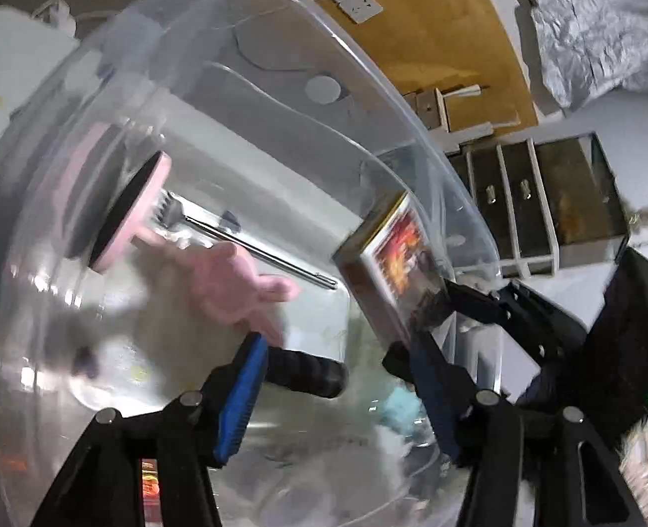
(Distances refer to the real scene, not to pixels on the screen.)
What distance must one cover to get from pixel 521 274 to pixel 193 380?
820 millimetres

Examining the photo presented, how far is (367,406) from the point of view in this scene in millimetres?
419

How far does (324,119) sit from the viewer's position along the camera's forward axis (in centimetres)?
17.2

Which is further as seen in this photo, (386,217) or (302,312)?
(302,312)

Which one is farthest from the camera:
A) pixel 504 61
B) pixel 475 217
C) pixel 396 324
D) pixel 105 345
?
pixel 504 61

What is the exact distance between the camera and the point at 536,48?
1.818 feet

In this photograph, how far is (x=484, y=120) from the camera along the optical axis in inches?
27.65

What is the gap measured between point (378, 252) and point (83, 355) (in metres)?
0.23

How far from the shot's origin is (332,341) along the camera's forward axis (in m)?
0.40

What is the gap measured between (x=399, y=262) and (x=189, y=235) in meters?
0.20

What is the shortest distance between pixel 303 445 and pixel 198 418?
12.44 inches

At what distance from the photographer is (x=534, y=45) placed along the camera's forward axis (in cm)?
54.8

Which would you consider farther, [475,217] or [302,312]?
[302,312]

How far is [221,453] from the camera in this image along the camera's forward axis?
6.4 cm

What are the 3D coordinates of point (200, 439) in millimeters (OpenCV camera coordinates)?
(-33, 45, 66)

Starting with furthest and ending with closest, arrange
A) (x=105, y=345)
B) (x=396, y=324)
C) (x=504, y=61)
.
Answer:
(x=504, y=61) → (x=105, y=345) → (x=396, y=324)

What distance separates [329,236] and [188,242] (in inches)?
7.97

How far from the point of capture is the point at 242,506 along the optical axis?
251 millimetres

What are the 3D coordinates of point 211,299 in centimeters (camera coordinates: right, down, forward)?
(-10.2, 3.3, 26.3)

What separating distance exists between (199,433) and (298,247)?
0.31 metres

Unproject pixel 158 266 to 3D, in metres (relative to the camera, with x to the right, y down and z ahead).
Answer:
(-0.146, 0.003, 0.244)

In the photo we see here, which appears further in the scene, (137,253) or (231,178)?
(231,178)

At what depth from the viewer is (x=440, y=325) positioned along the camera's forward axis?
19.1cm
